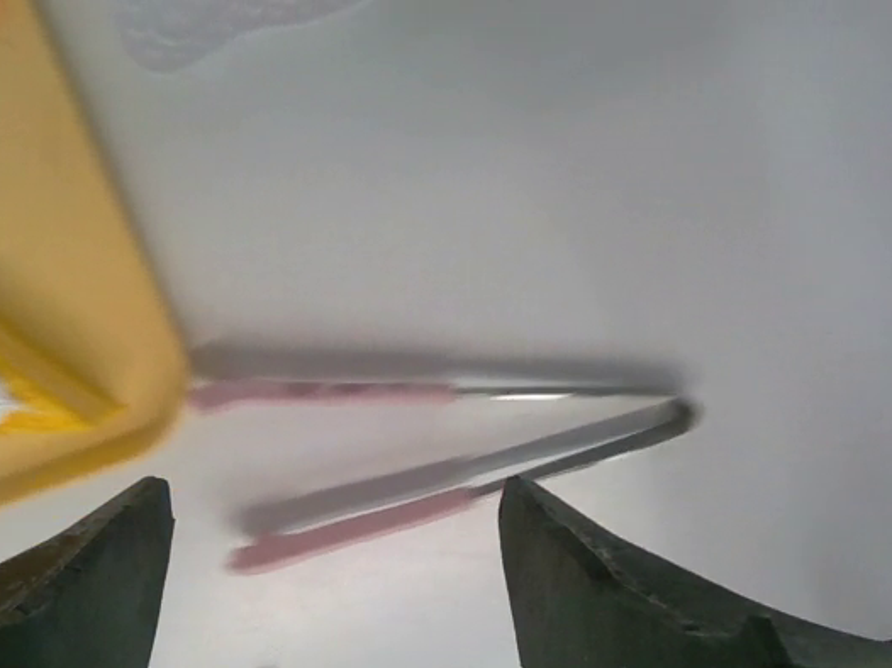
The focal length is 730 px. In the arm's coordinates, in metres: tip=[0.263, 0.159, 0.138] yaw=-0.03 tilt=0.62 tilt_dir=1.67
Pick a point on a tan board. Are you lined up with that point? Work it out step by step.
Tan board: at (5, 236)
Spot straight below the gripper: (367, 355)
Offset right in the picture ≈ -0.138 m
Offset up in the picture ≈ 0.043 m
Picture right, in the arm's axes = (cos(yaw), sin(yaw)) = (cos(-0.03), sin(-0.03)) = (1.000, -0.030)
Picture up, in the arm's axes = (-sin(yaw), cos(yaw)) = (0.030, 1.000)
Move = offset right · picture right + offset up · picture up = -0.138 · (1.000, -0.030) + 0.043 · (0.030, 1.000) = (-0.137, 0.047) m
Goal = tip + move = (0.263, 0.159) + (-0.137, 0.047) = (0.126, 0.206) m
Length of the move = √((-0.137)² + 0.047²) = 0.145 m
Lined up (within 0.02 m)? 0.145 ≥ 0.02, so no
